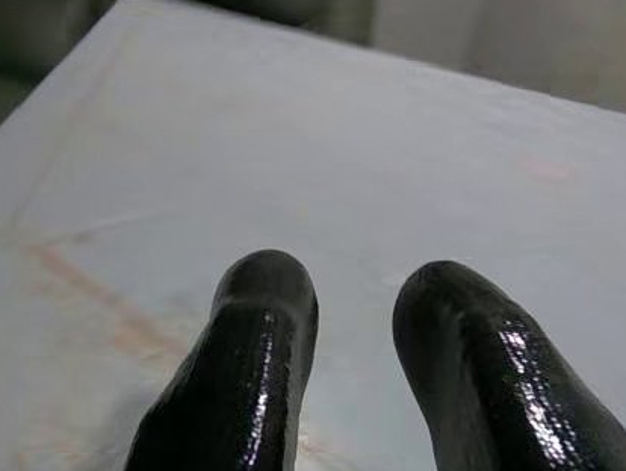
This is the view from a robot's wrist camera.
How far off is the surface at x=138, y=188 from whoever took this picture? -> Approximately 30.4 centimetres.
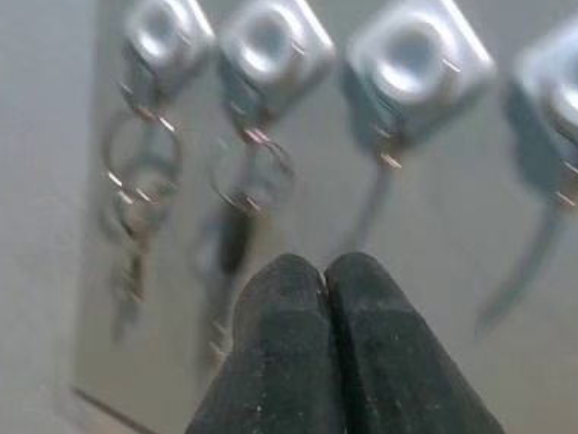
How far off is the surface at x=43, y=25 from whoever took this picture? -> Approximately 34.2 centimetres.
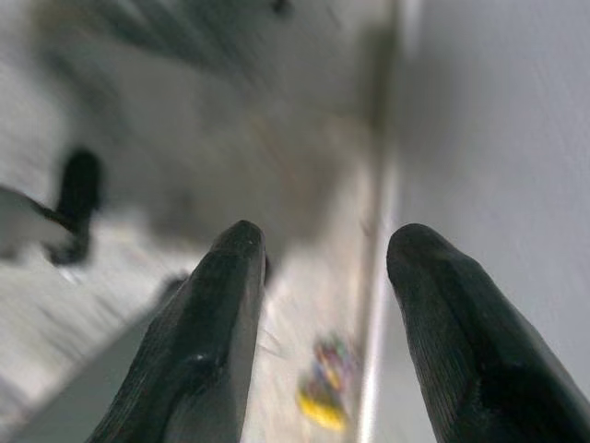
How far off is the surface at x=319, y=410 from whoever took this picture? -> Approximately 60.6 centimetres.
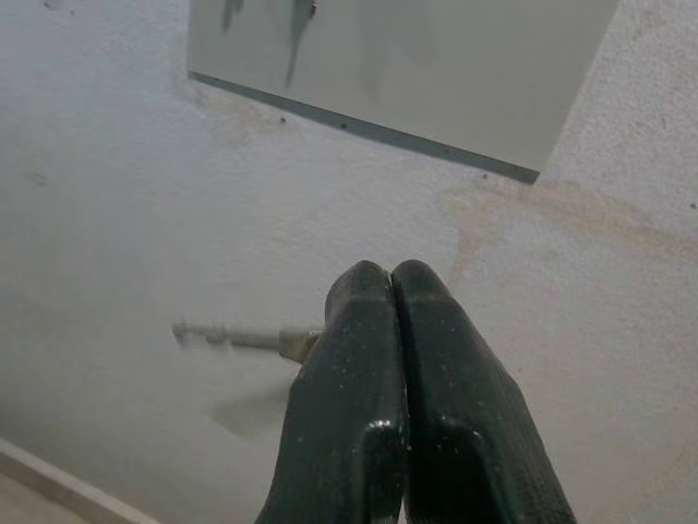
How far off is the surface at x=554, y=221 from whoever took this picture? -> Approximately 32.3 centimetres.
